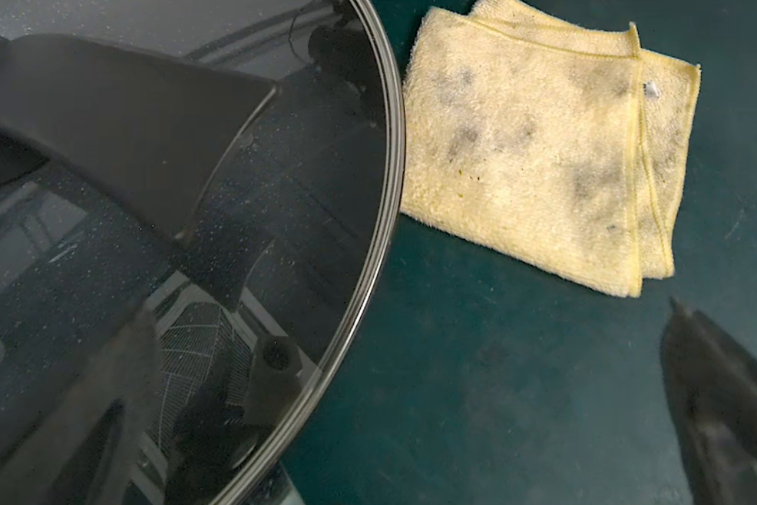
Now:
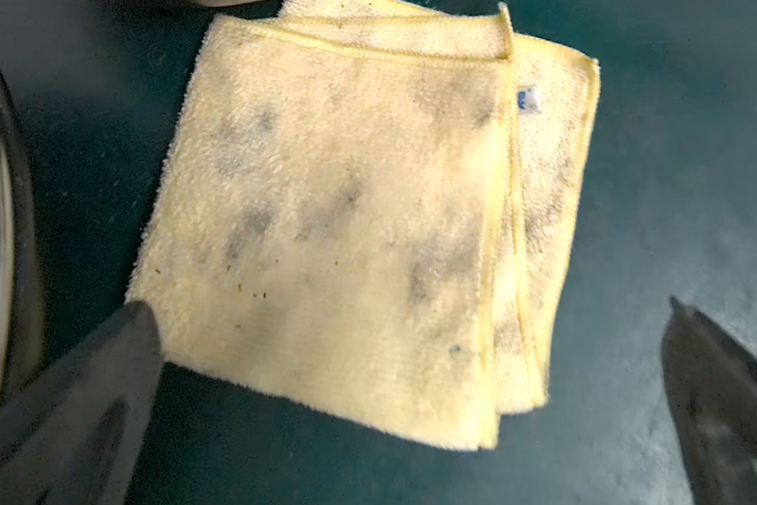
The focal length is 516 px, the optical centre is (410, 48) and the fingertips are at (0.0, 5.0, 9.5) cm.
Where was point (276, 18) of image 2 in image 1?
[471, 15]
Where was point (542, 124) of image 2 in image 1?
[658, 106]
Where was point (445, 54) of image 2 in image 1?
[589, 52]
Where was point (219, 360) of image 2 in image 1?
[449, 214]
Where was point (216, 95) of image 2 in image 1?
[434, 56]
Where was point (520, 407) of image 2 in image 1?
[656, 272]
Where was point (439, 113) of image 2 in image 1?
[587, 88]
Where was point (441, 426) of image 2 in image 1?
[605, 271]
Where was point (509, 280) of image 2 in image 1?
[645, 192]
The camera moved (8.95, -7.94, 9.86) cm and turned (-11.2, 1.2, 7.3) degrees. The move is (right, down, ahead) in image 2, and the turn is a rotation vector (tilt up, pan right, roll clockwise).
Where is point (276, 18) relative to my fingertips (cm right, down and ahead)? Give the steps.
Same point in image 1: (471, 15)
Lens distortion: small
Corrected for the turn = (471, 15) rotated by (11.2, -1.2, -7.3) degrees = (451, -96)
Parallax in x = 451 - 276 = 175 px
Pixels from centre = 451 - 410 = 41 px
Depth = (focal length · move right - pixels from centre · move ahead) / parallax = (516 · 8.95 - 41 · 9.86) / 175 = (4618.2 - 404.26) / 175 = 4213.94 / 175 = 24.1 cm
Right of the camera = (x - centre x) · depth / focal length = (276 - 410) · 24.1 / 516 = -6.3 cm
Down from the camera = (y - centre y) · depth / focal length = (18 - 48) · 24.1 / 516 = -1.4 cm
Offset = (right, down, depth) - fingertips = (-6.3, -1.4, 24.1) - (0.0, 5.0, 9.5) = (-6.3, -6.4, 14.6) cm
Between the fingers? no
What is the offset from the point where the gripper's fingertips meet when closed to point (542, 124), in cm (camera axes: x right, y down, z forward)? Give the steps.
Same point in image 1: (658, 106)
Lens distortion: small
Corrected for the turn = (658, 106) rotated by (11.2, -1.2, -7.3) degrees = (644, -26)
Parallax in y = -26 - 124 = -150 px
Pixels from centre = -26 - 48 = -74 px
Depth = (focal length · move down - pixels from centre · move ahead) / parallax = (516 · (-7.94) - (-74) · 9.86) / (-150) = (-4097.04 - (-729.64)) / (-150) = -3367.4 / (-150) = 22.4 cm
Right of the camera ≈ 5.8 cm
Down from the camera ≈ 3.1 cm
Offset = (right, down, depth) - fingertips = (5.8, 3.1, 22.4) - (0.0, 5.0, 9.5) = (5.8, -1.9, 12.9) cm
Between the fingers? no
